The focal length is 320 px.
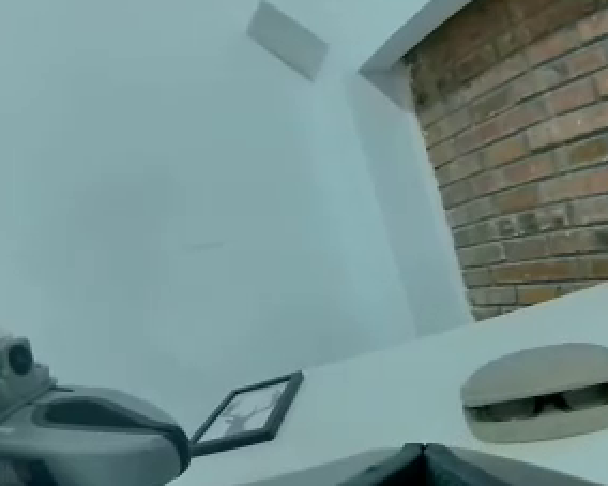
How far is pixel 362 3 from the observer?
2.479ft

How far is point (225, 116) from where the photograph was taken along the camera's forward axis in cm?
84.7

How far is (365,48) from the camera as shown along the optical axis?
0.781 meters

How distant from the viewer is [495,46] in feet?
1.946

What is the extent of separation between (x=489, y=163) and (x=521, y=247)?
22.0cm

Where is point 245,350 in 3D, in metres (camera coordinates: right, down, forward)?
(-0.148, 0.250, 0.776)

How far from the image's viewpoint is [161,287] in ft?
2.451

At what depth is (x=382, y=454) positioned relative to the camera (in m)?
0.284

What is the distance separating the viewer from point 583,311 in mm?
378

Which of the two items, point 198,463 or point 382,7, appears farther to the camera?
point 382,7

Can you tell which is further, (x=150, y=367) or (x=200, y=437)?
(x=150, y=367)

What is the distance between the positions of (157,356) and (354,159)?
2.167 feet

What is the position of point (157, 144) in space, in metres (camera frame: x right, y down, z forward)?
(-0.353, -0.232, 0.789)

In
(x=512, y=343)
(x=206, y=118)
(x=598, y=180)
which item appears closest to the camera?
(x=512, y=343)

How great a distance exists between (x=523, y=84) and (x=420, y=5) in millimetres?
282

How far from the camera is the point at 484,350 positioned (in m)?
0.410

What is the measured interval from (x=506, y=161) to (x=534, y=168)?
0.073 m

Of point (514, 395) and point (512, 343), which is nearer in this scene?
point (514, 395)

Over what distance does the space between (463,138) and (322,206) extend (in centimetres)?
41.2

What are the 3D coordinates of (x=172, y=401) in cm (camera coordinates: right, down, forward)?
(-31.6, 34.4, 70.7)

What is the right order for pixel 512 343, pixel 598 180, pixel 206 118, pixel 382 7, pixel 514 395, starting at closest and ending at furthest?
pixel 514 395
pixel 512 343
pixel 598 180
pixel 382 7
pixel 206 118

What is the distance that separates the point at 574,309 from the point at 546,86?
1.510ft

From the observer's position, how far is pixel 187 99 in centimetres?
82.4
